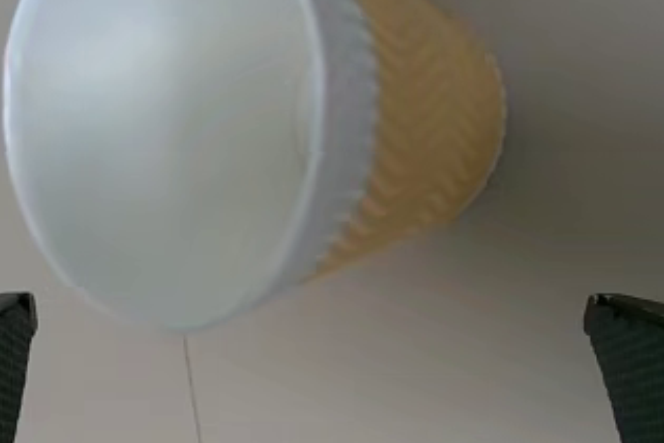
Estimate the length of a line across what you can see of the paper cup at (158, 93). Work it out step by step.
Real size ≈ 8.5 cm
Endpoints: (17, 14), (409, 233)
Size in the image = sqrt((409 - 17)^2 + (233 - 14)^2) = 449 px
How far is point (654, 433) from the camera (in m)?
0.09
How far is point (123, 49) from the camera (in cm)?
15.2
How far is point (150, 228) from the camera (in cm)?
15.4
